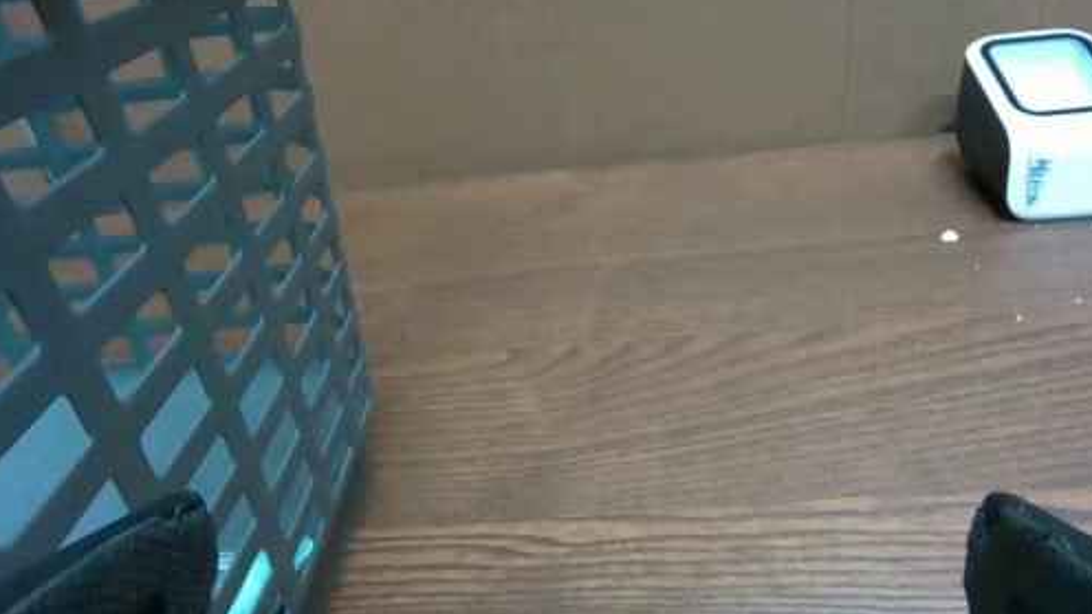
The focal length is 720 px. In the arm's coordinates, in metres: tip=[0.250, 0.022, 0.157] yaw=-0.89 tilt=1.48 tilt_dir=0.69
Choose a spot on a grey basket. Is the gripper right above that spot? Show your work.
Grey basket: at (51, 214)
Spot straight below the gripper: below the image
Error right in the image ≈ -0.091 m
Error up in the image ≈ 0.051 m
Image right, in the arm's axes = (cos(yaw), sin(yaw)) = (cos(-0.89), sin(-0.89)) = (0.629, -0.777)
Image up, in the arm's axes = (-sin(yaw), cos(yaw)) = (0.777, 0.629)
Move = error right × image right + error up × image up = -0.091 × (0.629, -0.777) + 0.051 × (0.777, 0.629) = (-0.018, 0.103) m
Target = tip + move = (0.250, 0.022) + (-0.018, 0.103) = (0.232, 0.125) m
Distance to move = √((-0.018)² + 0.103²) = 0.105 m
Lined up (within 0.02 m)? 0.105 ≥ 0.02, so no
